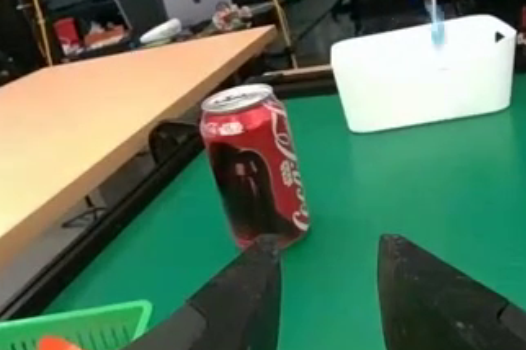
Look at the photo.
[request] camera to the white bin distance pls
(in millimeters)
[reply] 568 mm.
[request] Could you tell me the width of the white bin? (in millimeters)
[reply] 183 mm.
